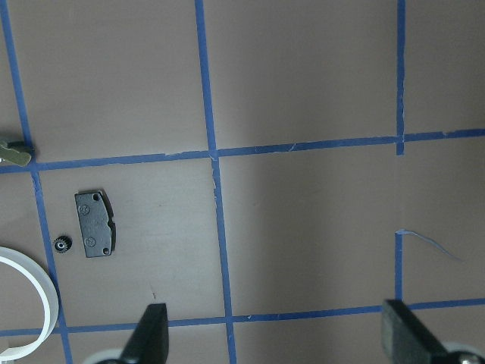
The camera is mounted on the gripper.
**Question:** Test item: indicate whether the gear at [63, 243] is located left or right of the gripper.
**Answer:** left

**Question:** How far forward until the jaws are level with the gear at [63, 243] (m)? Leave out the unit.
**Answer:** 0.308

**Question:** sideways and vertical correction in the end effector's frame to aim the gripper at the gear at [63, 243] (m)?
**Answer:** left 0.260, down 0.059

